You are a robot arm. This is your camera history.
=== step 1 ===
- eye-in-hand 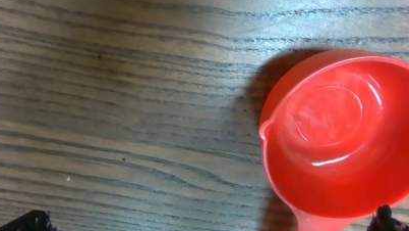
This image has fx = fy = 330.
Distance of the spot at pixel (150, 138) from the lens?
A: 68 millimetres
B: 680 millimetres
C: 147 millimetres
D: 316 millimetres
C
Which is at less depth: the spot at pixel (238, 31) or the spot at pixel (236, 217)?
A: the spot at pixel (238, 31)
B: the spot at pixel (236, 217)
A
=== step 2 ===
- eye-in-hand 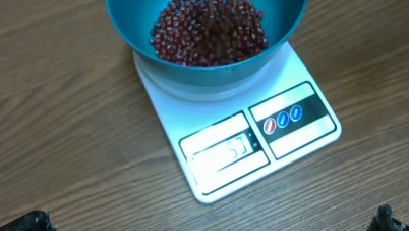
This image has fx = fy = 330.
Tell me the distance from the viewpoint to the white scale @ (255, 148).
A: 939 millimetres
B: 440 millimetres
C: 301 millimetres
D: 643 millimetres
C
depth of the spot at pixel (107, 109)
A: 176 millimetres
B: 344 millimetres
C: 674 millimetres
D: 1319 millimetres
B
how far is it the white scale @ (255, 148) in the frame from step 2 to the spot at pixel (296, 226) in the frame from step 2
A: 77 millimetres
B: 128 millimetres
A
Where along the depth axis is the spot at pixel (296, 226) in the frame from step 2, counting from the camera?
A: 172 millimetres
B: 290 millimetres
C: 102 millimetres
B
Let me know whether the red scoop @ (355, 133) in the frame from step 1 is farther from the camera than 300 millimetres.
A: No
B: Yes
A
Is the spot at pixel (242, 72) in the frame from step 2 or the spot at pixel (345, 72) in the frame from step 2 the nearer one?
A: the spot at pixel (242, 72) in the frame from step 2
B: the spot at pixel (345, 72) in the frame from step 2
A
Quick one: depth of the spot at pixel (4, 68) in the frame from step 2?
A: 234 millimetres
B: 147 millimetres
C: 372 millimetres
C
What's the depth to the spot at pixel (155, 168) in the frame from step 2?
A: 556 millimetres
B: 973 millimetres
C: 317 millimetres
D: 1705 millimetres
C
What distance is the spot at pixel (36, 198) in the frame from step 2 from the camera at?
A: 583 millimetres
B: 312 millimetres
B
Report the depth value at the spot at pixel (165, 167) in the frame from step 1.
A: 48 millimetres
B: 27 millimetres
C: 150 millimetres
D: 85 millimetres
C
